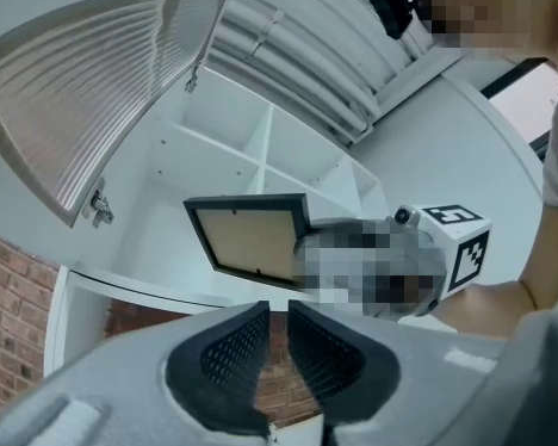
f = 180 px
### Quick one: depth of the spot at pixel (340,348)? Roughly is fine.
Approximately 6 centimetres.

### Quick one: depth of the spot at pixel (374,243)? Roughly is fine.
Approximately 15 centimetres.

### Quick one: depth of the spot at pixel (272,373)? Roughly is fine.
Approximately 54 centimetres.

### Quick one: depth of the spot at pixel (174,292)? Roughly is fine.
Approximately 24 centimetres.

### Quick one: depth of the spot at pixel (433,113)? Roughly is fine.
Approximately 94 centimetres.

